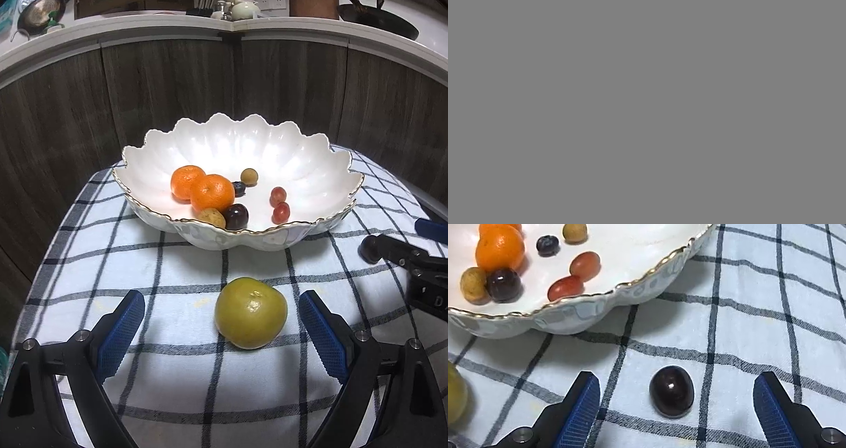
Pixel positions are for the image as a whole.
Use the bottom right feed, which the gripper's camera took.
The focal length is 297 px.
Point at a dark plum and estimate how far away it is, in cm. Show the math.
Position in the image: (672, 391)
Opposite edges: (650, 396), (693, 387)
Size in pixels = √((693 − 650)² + (396 − 387)²) = 44 px
True size ≈ 2.3 cm
Depth = focal length × true size ÷ size in pixels = 297 × 2.3 ÷ 44 = 15.5 cm
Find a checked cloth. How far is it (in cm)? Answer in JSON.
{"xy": [769, 301], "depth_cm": 22.8}
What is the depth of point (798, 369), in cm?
18.3
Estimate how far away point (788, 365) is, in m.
0.185
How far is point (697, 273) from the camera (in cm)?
25.1
